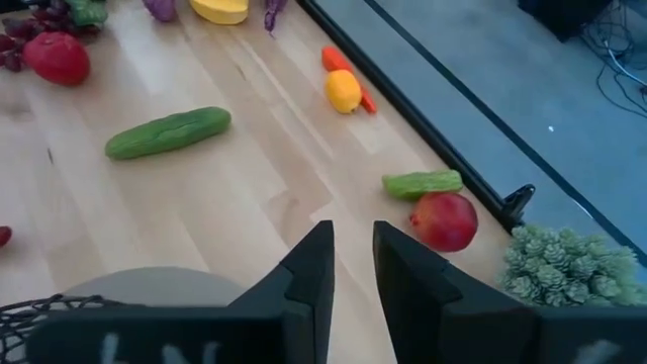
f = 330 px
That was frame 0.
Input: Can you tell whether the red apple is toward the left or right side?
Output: right
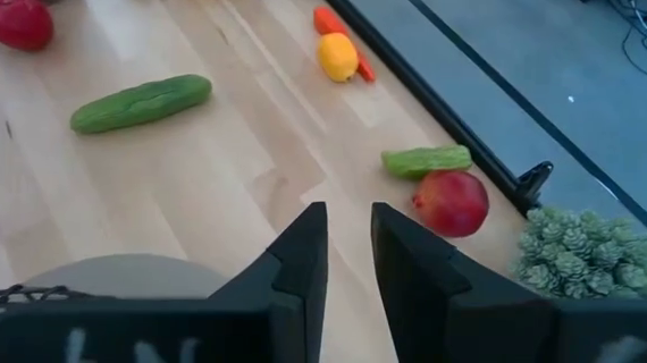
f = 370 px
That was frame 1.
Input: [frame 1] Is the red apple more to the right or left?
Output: right
